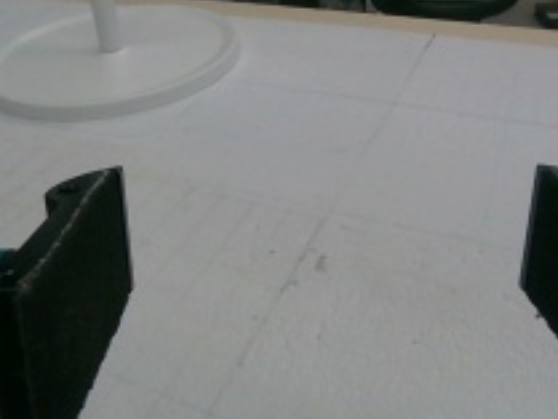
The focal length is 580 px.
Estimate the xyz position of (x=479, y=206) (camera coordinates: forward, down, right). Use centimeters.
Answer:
(30.1, -0.2, 10.3)

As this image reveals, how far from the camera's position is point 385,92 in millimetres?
408

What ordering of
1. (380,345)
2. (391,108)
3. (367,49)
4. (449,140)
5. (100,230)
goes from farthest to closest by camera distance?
(367,49) > (391,108) > (449,140) > (380,345) > (100,230)

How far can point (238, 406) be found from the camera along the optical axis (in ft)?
0.71

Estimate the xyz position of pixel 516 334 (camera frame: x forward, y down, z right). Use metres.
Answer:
(0.236, 0.050, 0.095)

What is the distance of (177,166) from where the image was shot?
346mm

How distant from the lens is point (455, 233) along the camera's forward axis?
0.938 ft

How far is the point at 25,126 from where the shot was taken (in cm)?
39.8

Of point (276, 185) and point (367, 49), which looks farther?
point (367, 49)

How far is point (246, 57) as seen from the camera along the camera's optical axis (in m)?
0.47

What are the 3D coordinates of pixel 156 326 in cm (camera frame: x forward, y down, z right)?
(24.8, 5.0, -5.2)

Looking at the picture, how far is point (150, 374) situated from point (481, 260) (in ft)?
0.51

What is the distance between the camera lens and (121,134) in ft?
1.25

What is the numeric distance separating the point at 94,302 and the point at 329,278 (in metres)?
0.19

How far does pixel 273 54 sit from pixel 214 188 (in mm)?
186

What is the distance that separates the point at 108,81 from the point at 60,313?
1.246 ft

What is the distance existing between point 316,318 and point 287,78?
0.23 m

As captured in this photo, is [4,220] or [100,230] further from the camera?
[4,220]

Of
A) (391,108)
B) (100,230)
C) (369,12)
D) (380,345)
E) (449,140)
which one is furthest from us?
(369,12)

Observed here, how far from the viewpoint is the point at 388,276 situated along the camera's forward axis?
0.27 meters

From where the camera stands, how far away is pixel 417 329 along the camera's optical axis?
0.24 metres

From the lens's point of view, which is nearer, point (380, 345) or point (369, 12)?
point (380, 345)

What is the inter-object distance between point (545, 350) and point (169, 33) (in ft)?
1.29
